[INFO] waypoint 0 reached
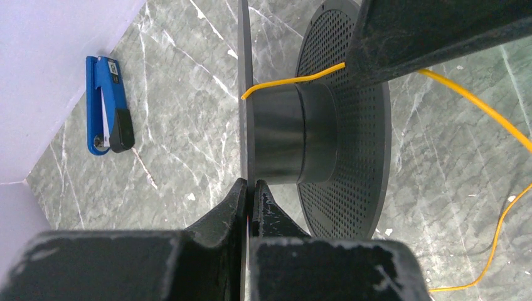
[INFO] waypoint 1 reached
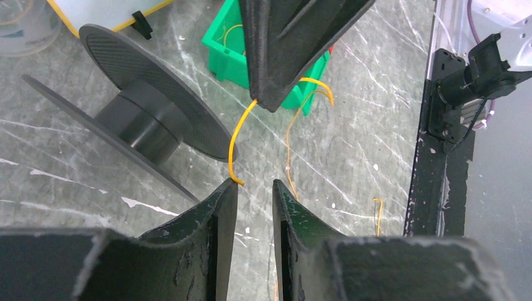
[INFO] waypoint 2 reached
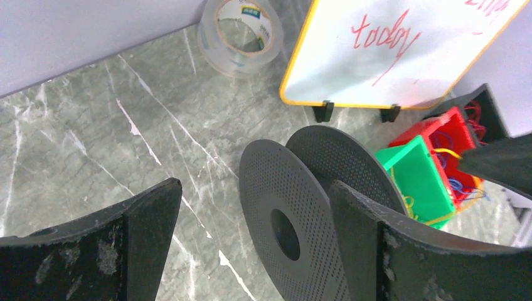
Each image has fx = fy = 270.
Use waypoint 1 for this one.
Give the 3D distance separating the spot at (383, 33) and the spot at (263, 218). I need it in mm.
437 mm.
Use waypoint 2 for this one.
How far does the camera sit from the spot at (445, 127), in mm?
493 mm.
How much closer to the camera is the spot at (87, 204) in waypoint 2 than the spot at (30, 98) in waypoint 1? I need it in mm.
65 mm.
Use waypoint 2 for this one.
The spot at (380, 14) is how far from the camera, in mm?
331 mm.
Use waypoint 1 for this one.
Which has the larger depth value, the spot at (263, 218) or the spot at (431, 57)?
The spot at (431, 57).
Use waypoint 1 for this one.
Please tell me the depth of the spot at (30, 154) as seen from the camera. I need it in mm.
343 mm.
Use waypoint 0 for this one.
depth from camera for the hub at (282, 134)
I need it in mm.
184 mm.
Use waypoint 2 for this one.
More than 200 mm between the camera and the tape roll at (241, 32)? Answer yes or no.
Yes.
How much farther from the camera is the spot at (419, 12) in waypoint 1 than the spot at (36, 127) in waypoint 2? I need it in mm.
297 mm.
